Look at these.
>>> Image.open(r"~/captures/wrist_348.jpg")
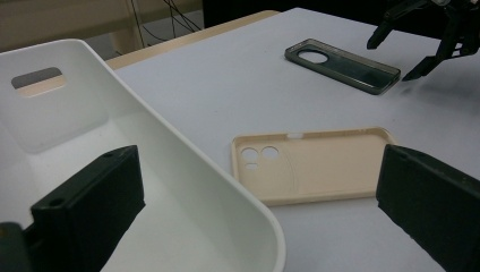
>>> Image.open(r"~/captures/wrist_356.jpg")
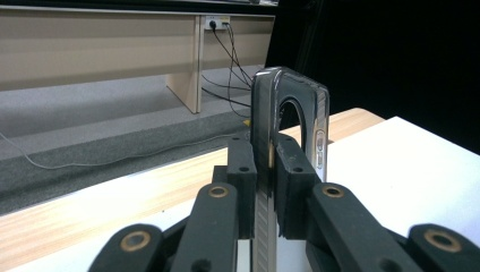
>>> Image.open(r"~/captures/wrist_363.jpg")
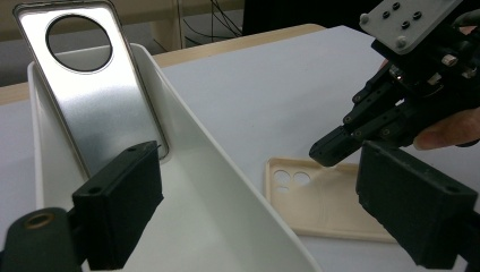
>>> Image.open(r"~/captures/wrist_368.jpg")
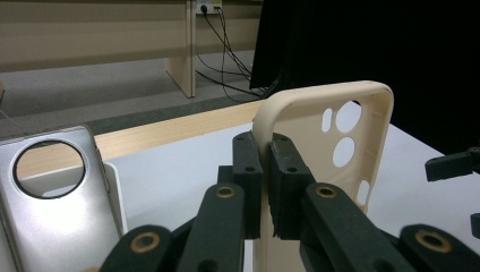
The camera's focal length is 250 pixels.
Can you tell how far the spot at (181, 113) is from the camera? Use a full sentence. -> From the lens, the spot at (181, 113) is about 171.5cm away.
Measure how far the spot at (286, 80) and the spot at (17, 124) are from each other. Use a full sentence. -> The spot at (286, 80) and the spot at (17, 124) sit about 165.3cm from each other.
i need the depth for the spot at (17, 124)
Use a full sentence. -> The camera sees the spot at (17, 124) at a depth of 146.6cm.
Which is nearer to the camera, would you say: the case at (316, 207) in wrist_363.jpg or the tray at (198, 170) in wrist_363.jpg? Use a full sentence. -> Between the case at (316, 207) in wrist_363.jpg and the tray at (198, 170) in wrist_363.jpg, the lens is nearest to the tray.
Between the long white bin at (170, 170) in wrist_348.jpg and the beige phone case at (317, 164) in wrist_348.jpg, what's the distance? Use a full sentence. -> The distance of the long white bin at (170, 170) in wrist_348.jpg from the beige phone case at (317, 164) in wrist_348.jpg is about 14.2cm.
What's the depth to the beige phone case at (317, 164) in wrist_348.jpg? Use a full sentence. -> The depth at the beige phone case at (317, 164) in wrist_348.jpg is 24.3cm.
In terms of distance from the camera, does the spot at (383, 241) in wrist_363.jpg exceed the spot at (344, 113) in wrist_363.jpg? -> no
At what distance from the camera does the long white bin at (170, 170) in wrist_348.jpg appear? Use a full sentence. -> The distance between the lens and the long white bin at (170, 170) in wrist_348.jpg is 18.1cm.
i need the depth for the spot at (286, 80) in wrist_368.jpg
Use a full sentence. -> Measured from the camera, the spot at (286, 80) in wrist_368.jpg is 152.2cm away.
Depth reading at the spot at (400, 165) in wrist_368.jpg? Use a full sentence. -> The depth of the spot at (400, 165) in wrist_368.jpg is 43.4cm.
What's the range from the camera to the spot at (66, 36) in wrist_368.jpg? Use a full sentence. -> The picture puts the spot at (66, 36) in wrist_368.jpg at a depth of 130.2cm.
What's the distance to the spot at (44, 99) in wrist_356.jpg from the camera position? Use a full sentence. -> From the lens, the spot at (44, 99) in wrist_356.jpg is about 178.3cm away.
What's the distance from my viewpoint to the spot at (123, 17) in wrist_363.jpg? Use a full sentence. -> The z-distance from the camera to the spot at (123, 17) in wrist_363.jpg is 147.8cm.
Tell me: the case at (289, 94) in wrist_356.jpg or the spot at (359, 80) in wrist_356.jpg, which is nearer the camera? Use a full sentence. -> Between the case at (289, 94) in wrist_356.jpg and the spot at (359, 80) in wrist_356.jpg, the one closer to the camera is the case at (289, 94) in wrist_356.jpg.
